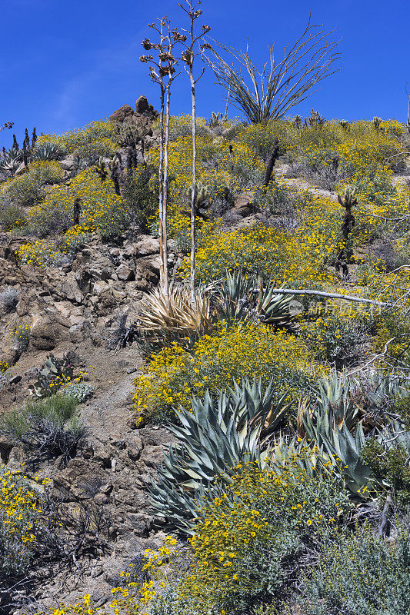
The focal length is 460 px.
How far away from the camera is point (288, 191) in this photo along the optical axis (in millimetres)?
14555

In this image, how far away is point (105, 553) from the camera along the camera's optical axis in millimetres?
5465

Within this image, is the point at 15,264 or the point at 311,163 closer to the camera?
the point at 15,264

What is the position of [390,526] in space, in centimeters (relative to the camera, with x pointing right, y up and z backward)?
(161, -191, -404)

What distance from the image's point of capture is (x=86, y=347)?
9719 millimetres

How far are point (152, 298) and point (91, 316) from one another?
2.35 metres

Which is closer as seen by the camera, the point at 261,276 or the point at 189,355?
the point at 189,355

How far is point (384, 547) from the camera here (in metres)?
3.45

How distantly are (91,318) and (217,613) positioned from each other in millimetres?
7503

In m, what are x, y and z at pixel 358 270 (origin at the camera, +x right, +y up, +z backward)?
(3.56, 0.85, -10.81)

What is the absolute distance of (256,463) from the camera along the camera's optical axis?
4.91 m

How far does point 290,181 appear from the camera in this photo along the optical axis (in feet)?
54.4

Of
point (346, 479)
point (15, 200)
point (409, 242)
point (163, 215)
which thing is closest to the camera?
point (346, 479)

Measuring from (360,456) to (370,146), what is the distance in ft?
51.0

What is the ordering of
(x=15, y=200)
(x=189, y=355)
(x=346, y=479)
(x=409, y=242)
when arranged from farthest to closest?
(x=15, y=200), (x=409, y=242), (x=189, y=355), (x=346, y=479)

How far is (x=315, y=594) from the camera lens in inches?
136

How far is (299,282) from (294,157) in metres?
10.7

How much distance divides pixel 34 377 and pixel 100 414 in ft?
7.35

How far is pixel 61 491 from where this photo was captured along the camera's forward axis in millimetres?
6148

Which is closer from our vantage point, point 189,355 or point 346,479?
point 346,479

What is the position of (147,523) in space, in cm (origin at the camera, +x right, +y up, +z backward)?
(-69, -257, -552)

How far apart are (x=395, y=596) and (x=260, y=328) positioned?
4839 millimetres

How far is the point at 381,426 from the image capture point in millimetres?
5199
